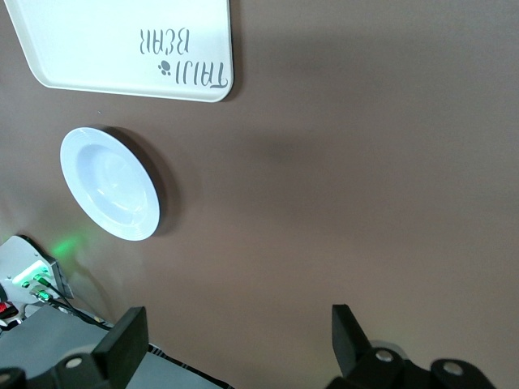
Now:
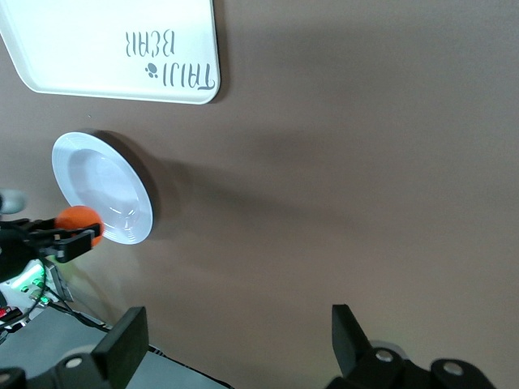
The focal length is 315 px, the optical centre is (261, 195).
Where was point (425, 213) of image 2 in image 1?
[431, 213]
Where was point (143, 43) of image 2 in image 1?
[157, 41]
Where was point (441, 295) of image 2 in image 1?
[444, 295]
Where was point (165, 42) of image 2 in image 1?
[180, 40]
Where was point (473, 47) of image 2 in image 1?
[482, 52]
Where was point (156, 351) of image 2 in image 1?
[155, 350]
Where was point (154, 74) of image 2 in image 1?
[167, 72]
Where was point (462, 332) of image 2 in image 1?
[464, 333]
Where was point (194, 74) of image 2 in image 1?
[207, 73]
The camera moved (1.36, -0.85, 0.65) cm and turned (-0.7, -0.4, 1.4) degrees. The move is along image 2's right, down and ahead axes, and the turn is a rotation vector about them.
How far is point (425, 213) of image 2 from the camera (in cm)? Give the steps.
Match in image 1: (431, 213)
Lens distortion: small
Without the rotation = (431, 213) rotated by (0.7, 0.4, -1.4) degrees = (434, 205)
Disparity in x = 434 - 425 = 9 px, too small to triangulate
Estimated depth ≈ 35.9 cm
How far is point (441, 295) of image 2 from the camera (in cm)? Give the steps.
Match in image 1: (444, 295)
Lens distortion: small
Without the rotation = (444, 295) rotated by (0.7, 0.4, -1.4) degrees = (449, 287)
Disparity in x = 449 - 441 = 8 px, too small to triangulate
Estimated depth ≈ 40.2 cm
